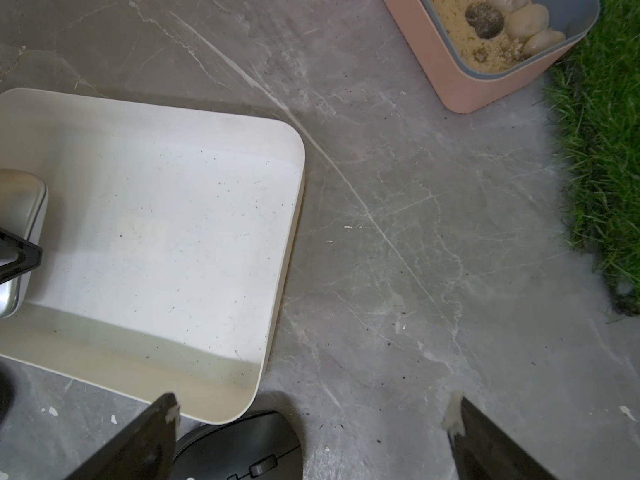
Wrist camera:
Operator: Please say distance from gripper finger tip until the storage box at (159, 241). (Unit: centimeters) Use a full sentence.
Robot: From the fingertips, the distance to the storage box comes to 19.5 cm.
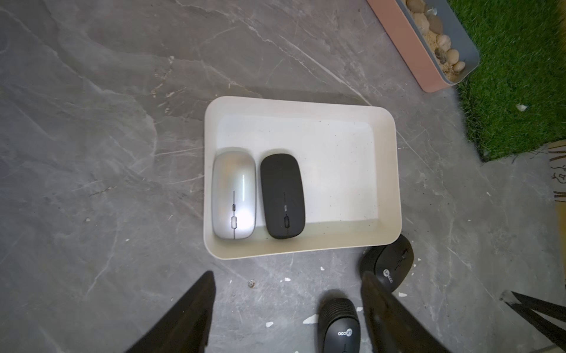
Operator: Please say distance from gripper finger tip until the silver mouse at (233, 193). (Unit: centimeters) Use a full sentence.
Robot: From the fingertips, the distance to the silver mouse at (233, 193) comes to 17.1 cm.
